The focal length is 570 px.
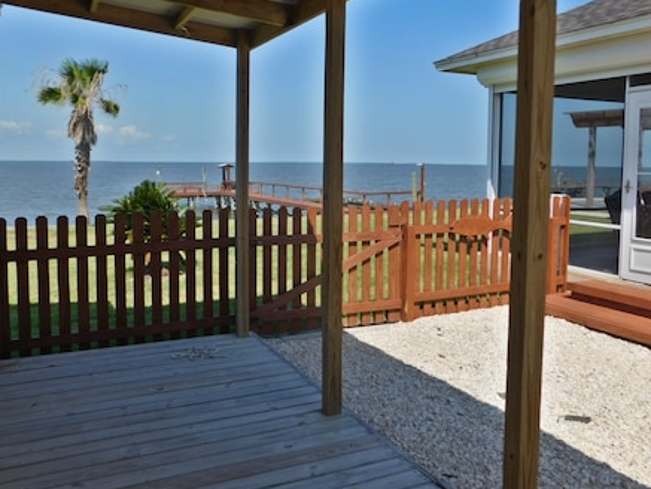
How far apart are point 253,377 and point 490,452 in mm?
1620

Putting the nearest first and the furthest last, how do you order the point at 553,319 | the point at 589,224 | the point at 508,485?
the point at 508,485
the point at 553,319
the point at 589,224

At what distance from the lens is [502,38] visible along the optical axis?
25.0ft

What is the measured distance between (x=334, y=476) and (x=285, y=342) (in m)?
2.54

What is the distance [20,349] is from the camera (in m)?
4.35

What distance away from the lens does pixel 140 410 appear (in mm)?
3339

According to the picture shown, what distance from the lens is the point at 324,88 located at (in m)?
3.17

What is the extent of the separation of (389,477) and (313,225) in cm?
306

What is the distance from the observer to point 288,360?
436cm

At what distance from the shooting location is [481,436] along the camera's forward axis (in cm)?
318

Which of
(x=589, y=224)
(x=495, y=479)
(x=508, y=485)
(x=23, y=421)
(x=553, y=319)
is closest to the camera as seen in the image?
(x=508, y=485)

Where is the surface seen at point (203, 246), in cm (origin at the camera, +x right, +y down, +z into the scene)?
(-101, 1, 483)

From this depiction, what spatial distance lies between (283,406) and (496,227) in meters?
3.72

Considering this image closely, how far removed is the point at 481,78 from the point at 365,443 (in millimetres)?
5873

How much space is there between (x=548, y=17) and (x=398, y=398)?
2.67 metres

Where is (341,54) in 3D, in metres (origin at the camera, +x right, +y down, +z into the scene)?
(0.09, -1.04, 3.07)

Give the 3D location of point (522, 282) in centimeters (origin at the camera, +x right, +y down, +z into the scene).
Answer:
(65, 13, 183)

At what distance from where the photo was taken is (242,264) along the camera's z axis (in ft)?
15.8

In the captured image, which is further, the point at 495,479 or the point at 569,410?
the point at 569,410

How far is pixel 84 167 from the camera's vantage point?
48.7 ft

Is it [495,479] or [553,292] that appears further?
[553,292]

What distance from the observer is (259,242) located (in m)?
5.04
